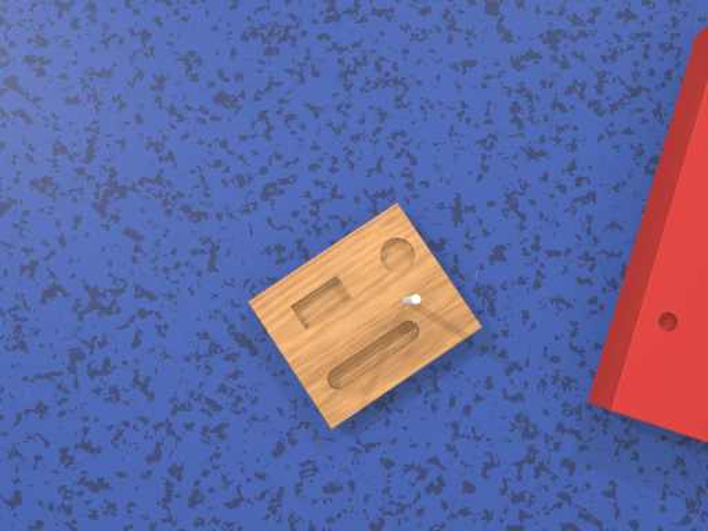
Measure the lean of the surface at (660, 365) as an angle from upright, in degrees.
90
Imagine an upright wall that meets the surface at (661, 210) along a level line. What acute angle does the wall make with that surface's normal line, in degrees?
90
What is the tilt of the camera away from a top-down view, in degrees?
4
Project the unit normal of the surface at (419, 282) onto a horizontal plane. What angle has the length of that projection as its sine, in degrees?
0
